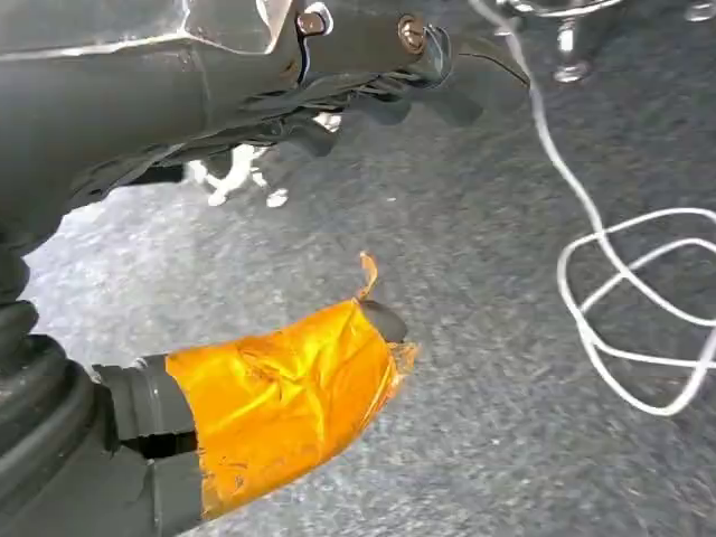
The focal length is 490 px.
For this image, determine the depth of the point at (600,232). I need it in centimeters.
about 68.1 centimeters
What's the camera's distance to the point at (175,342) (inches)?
about 41.7 inches
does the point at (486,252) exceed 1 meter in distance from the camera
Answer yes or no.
no
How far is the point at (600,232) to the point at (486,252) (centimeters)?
about 16.9 centimeters
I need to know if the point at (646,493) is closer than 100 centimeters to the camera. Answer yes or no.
yes
